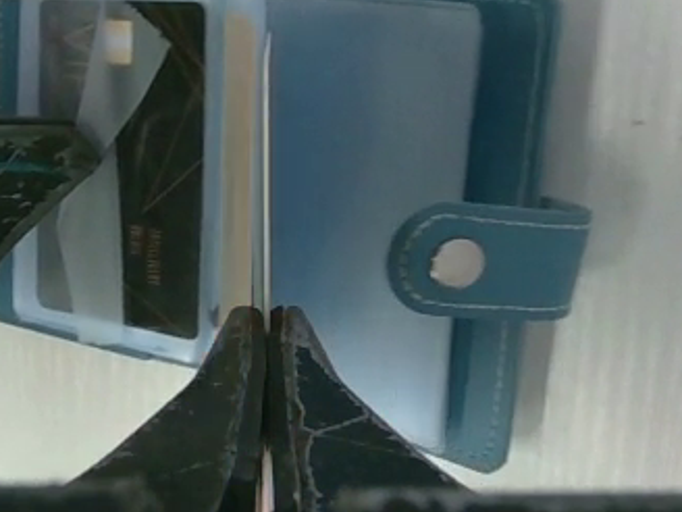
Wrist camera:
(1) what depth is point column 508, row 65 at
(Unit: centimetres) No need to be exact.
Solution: 19
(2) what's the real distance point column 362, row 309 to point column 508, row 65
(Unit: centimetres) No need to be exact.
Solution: 6
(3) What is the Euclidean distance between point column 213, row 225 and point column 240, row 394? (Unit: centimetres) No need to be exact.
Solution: 13
